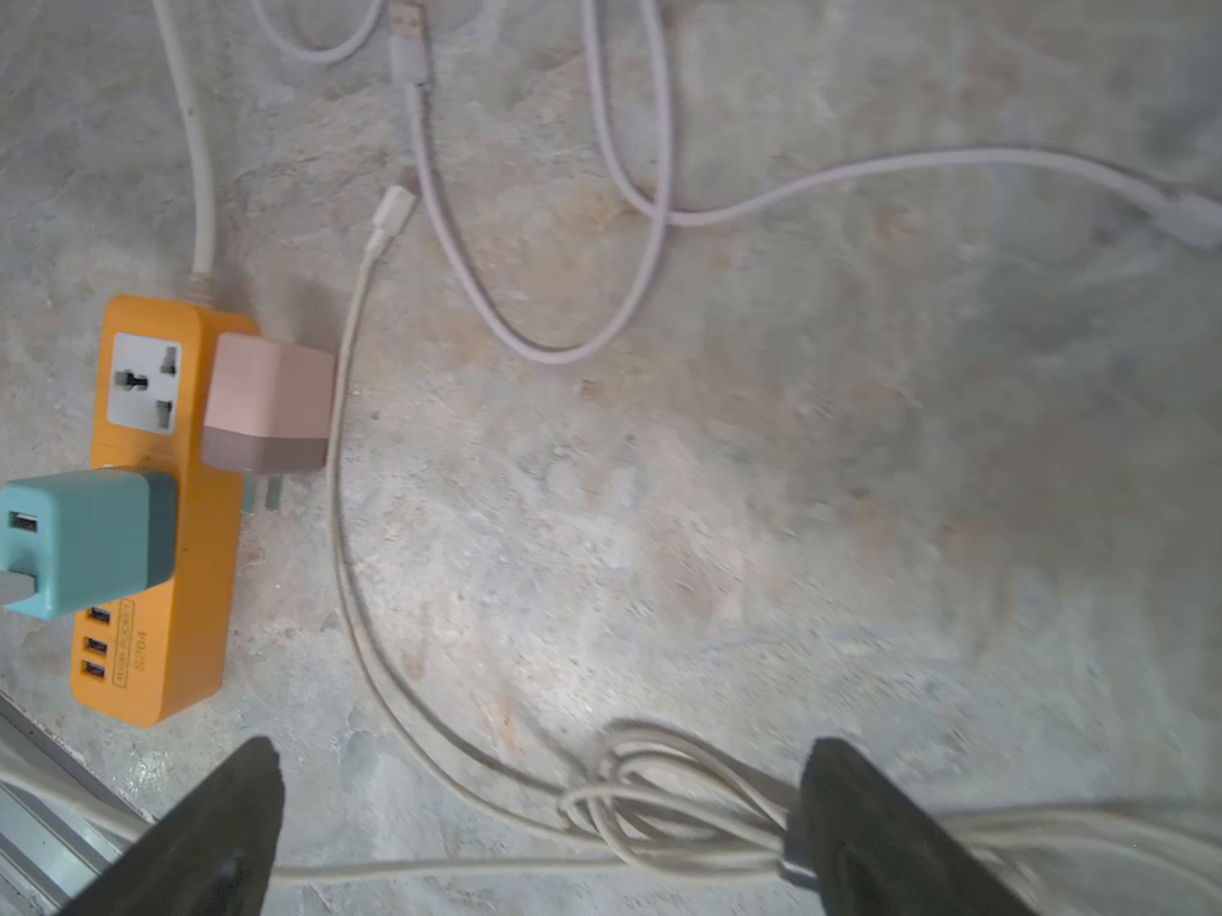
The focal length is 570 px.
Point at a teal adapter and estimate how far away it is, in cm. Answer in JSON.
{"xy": [86, 527], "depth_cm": 19.3}
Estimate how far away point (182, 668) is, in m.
0.239
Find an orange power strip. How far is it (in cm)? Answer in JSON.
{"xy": [149, 644], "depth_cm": 23.1}
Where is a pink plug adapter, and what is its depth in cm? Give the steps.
Location: (268, 413)
Edges: (260, 474), (277, 340)
Size in the image = √((277 − 260)² + (474 − 340)²) = 135 px
True size ≈ 4.7 cm
Depth = focal length × true size ÷ size in the image = 570 × 4.7 ÷ 135 = 19.8 cm
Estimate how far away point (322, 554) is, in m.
0.245
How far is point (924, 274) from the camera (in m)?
0.181
